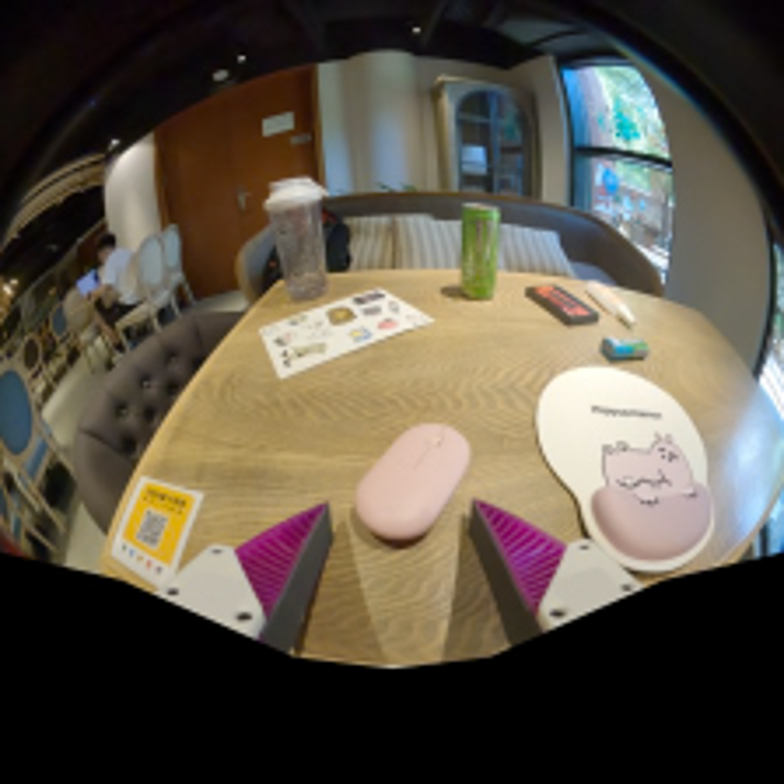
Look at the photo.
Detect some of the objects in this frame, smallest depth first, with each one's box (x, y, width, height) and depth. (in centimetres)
pink computer mouse: [357, 424, 112, 118]; 19.5 cm
green can: [462, 203, 38, 98]; 37.8 cm
clear plastic cup: [266, 178, 63, 123]; 38.1 cm
white mouse pad: [259, 290, 175, 88]; 39.0 cm
black and red box: [525, 284, 73, 42]; 39.9 cm
white pen: [584, 280, 53, 46]; 46.9 cm
striped cushion: [500, 224, 78, 52]; 110.4 cm
striped cushion: [392, 217, 70, 53]; 111.6 cm
striped cushion: [343, 217, 49, 53]; 126.4 cm
white chair: [116, 234, 62, 116]; 177.1 cm
white chair: [161, 224, 35, 80]; 222.6 cm

